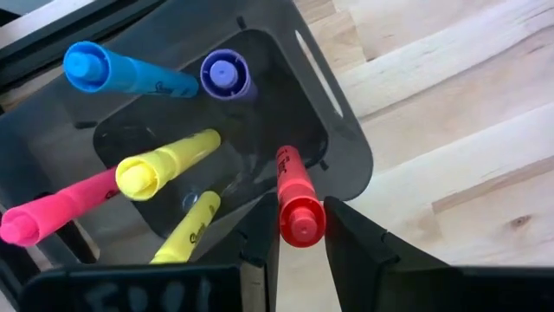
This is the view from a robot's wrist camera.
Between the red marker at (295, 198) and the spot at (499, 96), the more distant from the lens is the spot at (499, 96).
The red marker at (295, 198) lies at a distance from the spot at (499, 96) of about 222 millimeters.
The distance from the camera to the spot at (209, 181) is 240 millimeters.
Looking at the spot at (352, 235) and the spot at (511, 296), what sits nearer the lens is the spot at (511, 296).
